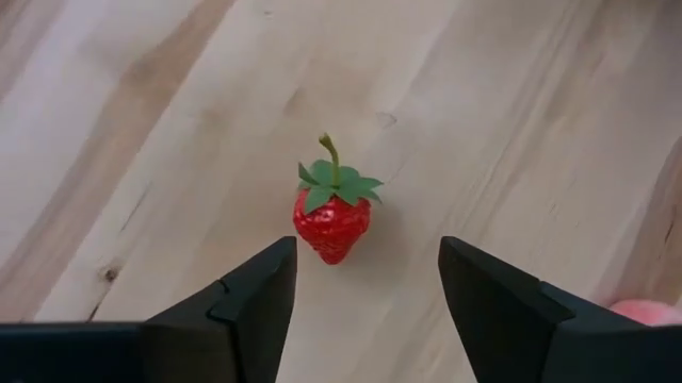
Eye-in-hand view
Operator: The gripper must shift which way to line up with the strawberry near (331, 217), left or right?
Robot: Left.
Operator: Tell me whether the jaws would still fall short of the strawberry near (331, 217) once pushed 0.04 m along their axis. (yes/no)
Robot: No.
